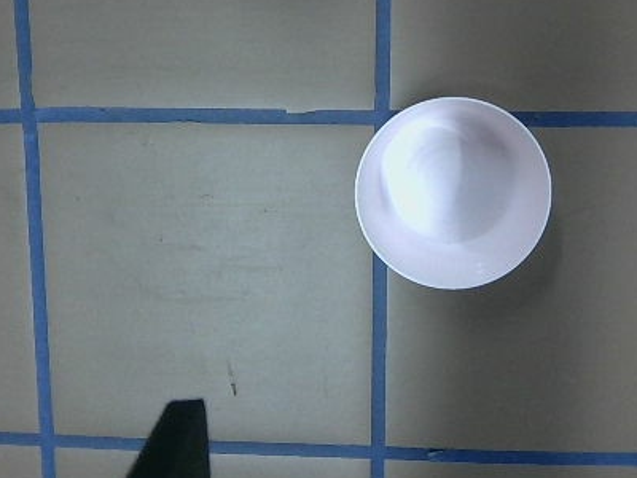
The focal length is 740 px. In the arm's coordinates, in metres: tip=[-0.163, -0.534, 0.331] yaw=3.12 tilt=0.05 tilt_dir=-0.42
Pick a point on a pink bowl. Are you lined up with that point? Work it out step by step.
Pink bowl: pixel (454, 193)
Where the gripper would land: (416, 186)
Offset right in the image ≈ 0.025 m
Offset up in the image ≈ -0.005 m
Image right, in the arm's axes = (cos(yaw), sin(yaw)) = (cos(3.12), sin(3.12)) = (-1.000, 0.022)
Image up, in the arm's axes = (-sin(yaw), cos(yaw)) = (-0.022, -1.000)
Move = offset right · image right + offset up · image up = 0.025 · (-1.000, 0.022) + (-0.005) · (-0.022, -1.000) = (-0.025, 0.006) m
Goal = tip + move = (-0.163, -0.534) + (-0.025, 0.006) = (-0.188, -0.528) m
Distance to move = √((-0.025)² + 0.006²) = 0.026 m
Lined up (within 0.02 m)? 0.026 ≥ 0.02, so no
